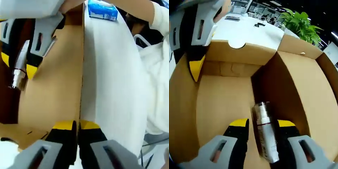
Question: From pixel <34, 118>, how far is the white worktop seen at <108, 77>?
Answer: 17.5 cm.

Question: Can you see whether pixel <34, 118> or the white worktop seen at <108, 77> is farther from the camera?
Answer: The white worktop seen at <108, 77>.

Question: How far into the scene is pixel <117, 105>, counting from the camera?
Answer: 16.5 cm.

Question: What is the depth value of pixel <74, 24>?
Answer: 20.9 cm.

Question: What's the distance to pixel <31, 134> from the camera position?
Answer: 9.9 cm.

